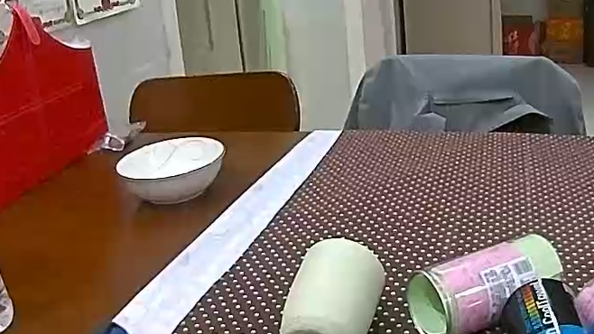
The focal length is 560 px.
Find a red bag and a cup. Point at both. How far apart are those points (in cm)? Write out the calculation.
Red bag: at (37, 112), depth ≈ 89.3 cm
Cup: at (329, 311), depth ≈ 42.6 cm
Gap across the image ≈ 59.4 cm
Depth gap = 89.3 - 42.6 = 46.7 cm
Straight-line distance = sqrt(gap across the image^2 + depth gap^2) = sqrt(59.4^2 + 46.7^2) = 75.6 cm
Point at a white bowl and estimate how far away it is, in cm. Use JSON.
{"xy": [188, 177], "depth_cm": 76.1}
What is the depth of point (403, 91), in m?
1.214
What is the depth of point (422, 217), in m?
0.692
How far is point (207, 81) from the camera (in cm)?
124.2
